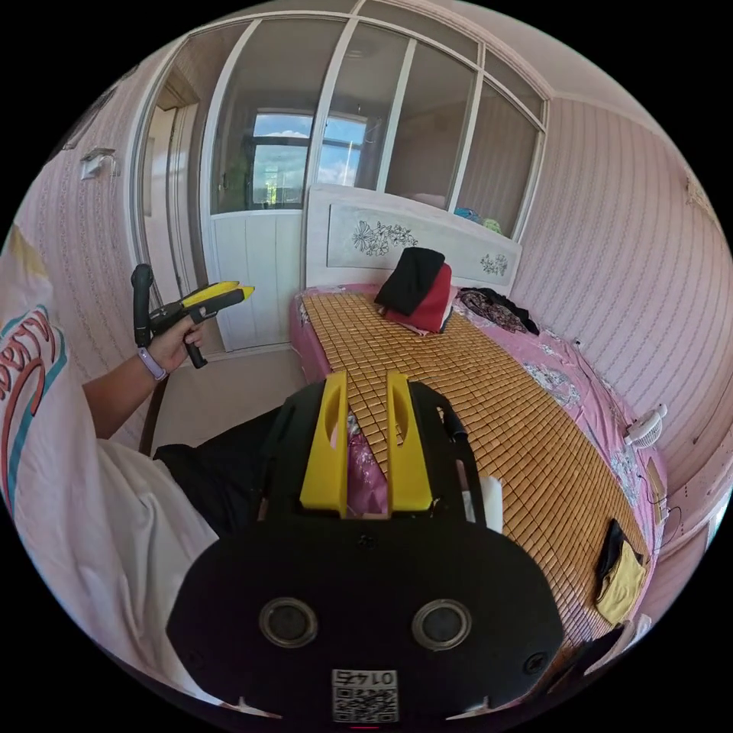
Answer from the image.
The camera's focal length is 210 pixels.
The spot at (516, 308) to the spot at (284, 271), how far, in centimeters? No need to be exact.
Straight line: 182 centimeters.
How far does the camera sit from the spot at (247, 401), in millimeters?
The spot at (247, 401) sits about 1300 millimeters away.
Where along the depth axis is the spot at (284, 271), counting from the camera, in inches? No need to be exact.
The depth is 51 inches.
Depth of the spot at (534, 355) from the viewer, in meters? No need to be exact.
Roughly 1.12 meters.
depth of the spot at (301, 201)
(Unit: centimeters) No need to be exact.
103 centimeters.
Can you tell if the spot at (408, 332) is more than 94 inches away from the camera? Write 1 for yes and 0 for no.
0
